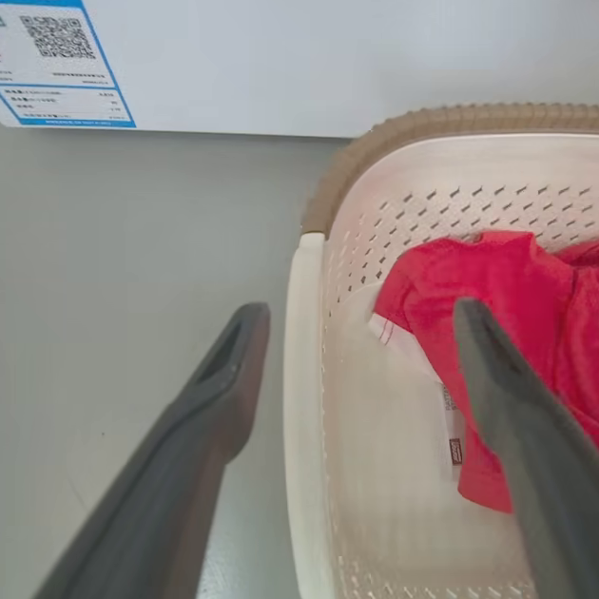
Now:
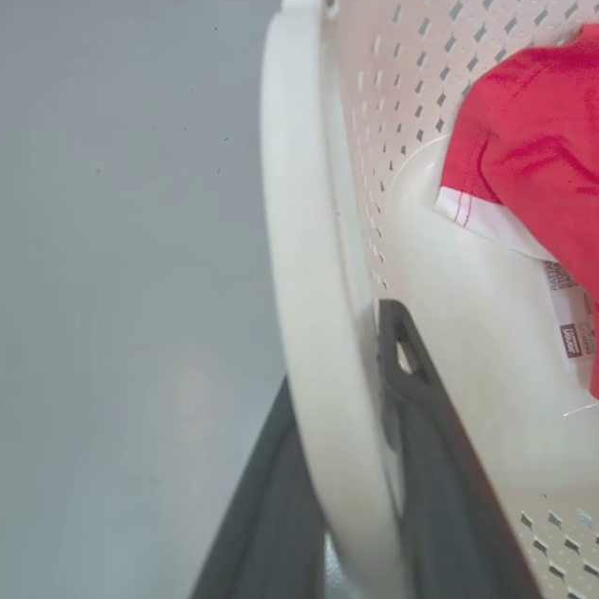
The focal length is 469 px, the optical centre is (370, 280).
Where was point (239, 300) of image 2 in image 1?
out of view
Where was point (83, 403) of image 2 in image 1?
out of view
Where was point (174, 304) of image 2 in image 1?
out of view
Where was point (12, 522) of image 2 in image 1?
out of view
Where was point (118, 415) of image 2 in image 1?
out of view
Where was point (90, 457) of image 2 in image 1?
out of view
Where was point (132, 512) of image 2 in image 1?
out of view
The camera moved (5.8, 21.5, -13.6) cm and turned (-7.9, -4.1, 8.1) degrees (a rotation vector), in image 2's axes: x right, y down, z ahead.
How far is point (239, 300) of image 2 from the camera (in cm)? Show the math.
Same point in image 1: out of view, so can't triangulate
Depth by eye: about 39.6 cm
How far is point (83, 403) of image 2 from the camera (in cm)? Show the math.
Same point in image 1: out of view, so can't triangulate
Depth by eye: about 36.5 cm
